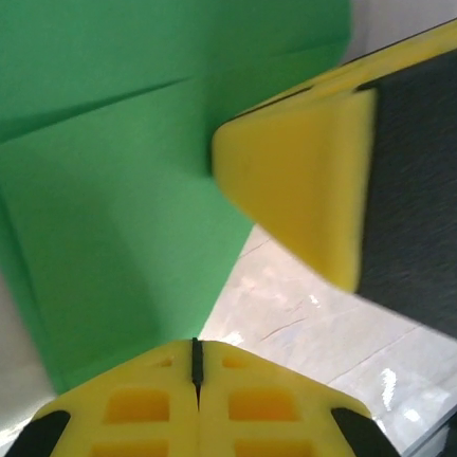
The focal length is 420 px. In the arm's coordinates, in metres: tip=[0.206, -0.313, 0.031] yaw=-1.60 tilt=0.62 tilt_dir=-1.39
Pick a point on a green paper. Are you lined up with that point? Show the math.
Green paper: pixel (18, 42)
Where the gripper would land, going straight down: (166, 334)
Error right in the image ~ -0.025 m
Error up in the image ~ 0.067 m
Image right, in the arm's axes = (cos(yaw), sin(yaw)) = (cos(-1.60), sin(-1.60)) = (-0.029, -1.000)
Image up, in the arm's axes = (-sin(yaw), cos(yaw)) = (1.000, -0.029)
Move = error right * image right + error up * image up = -0.025 * (-0.029, -1.000) + 0.067 * (1.000, -0.029) = (0.068, 0.023) m
Target = tip + move = (0.206, -0.313) + (0.068, 0.023) = (0.274, -0.290) m
Length of the move = sqrt(0.068**2 + 0.023**2) = 0.072 m
Lined up (within 0.02 m)? 0.072 >= 0.02, so no
